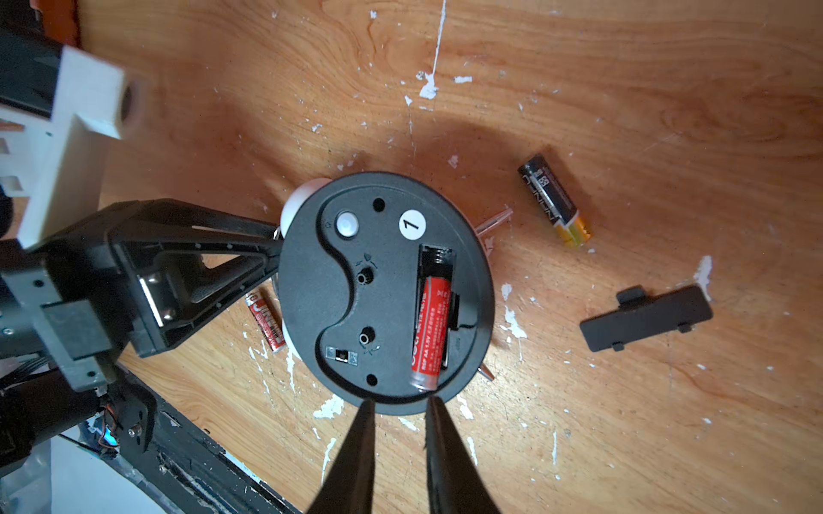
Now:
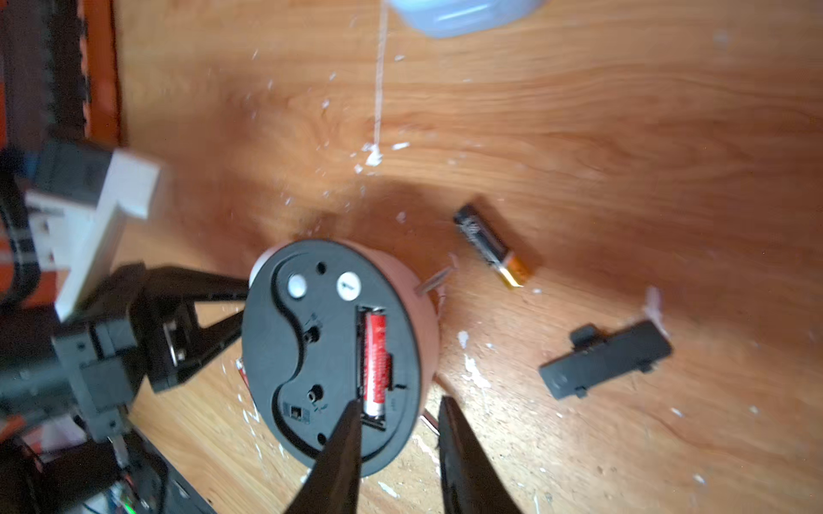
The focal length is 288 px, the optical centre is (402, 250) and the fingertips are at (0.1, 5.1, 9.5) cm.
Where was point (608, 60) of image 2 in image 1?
[720, 13]
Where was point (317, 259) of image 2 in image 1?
[375, 194]
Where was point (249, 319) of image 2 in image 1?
[288, 258]
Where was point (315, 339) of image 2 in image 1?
[369, 281]
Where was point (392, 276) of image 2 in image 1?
[464, 215]
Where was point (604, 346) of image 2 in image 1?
[650, 307]
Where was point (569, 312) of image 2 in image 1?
[620, 274]
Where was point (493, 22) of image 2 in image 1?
out of view
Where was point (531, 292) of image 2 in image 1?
[585, 252]
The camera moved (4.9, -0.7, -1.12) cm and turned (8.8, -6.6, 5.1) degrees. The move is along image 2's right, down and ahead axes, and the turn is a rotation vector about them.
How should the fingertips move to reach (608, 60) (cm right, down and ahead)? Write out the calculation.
In image 1: (720, 13)
Lens distortion: small
With the camera's turn undone = (720, 13) rotated by (-8.8, 6.6, -5.1) degrees = (735, 27)
Parallax in x = 735 - 608 = 127 px
Pixels from centre = 735 - 402 = 333 px
Depth = (focal length × move right - pixels from centre × move ahead) / parallax = (288 × 4.9 - 333 × (-1.12)) / 127 = (1411.2 - (-372.96)) / 127 = 1784.16 / 127 = 14.0 cm
Right of the camera ≈ 10.1 cm
Down from the camera ≈ -8.6 cm
Offset = (right, down, depth) - fingertips = (10.1, -8.6, 14.0) - (0.1, 5.1, 9.5) = (10.0, -13.7, 4.5) cm
Between the fingers? no
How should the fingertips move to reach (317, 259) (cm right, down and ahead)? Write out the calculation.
In image 1: (375, 194)
Lens distortion: small
With the camera's turn undone = (375, 194) rotated by (-8.8, 6.6, -5.1) degrees = (406, 240)
Parallax in x = 406 - 317 = 89 px
Pixels from centre = 406 - 402 = 4 px
Depth = (focal length × move right - pixels from centre × move ahead) / parallax = (288 × 4.9 - 4 × (-1.12)) / 89 = (1411.2 - (-4.48)) / 89 = 1415.68 / 89 = 15.9 cm
Right of the camera = (x - centre x) × depth / focal length = (317 - 402) × 15.9 / 288 = -4.7 cm
Down from the camera = (y - centre y) × depth / focal length = (259 - 250) × 15.9 / 288 = 0.5 cm
Offset = (right, down, depth) - fingertips = (-4.7, 0.5, 15.9) - (0.1, 5.1, 9.5) = (-4.8, -4.6, 6.4) cm
Between the fingers? no
